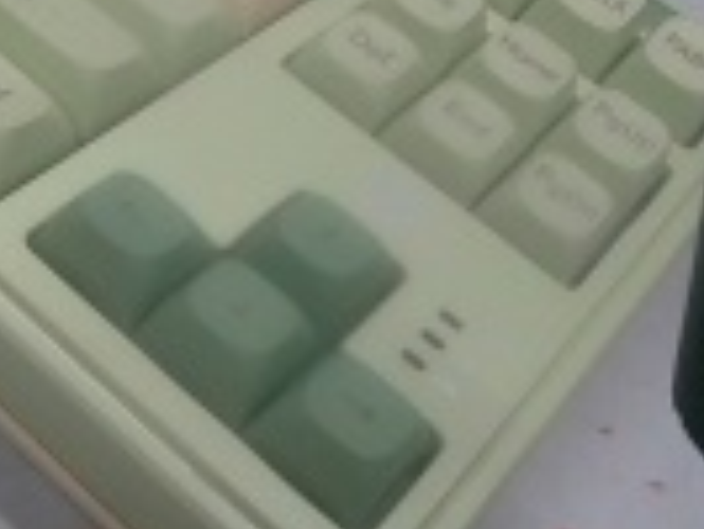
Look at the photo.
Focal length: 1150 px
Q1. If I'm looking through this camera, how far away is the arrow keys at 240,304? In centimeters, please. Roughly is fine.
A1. 15

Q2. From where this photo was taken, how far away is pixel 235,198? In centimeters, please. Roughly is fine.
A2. 17

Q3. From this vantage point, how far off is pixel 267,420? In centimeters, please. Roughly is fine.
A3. 14

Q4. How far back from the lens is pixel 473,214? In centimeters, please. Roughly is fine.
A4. 18

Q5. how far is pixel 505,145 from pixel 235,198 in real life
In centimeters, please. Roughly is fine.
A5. 5

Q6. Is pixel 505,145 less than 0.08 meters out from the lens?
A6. no

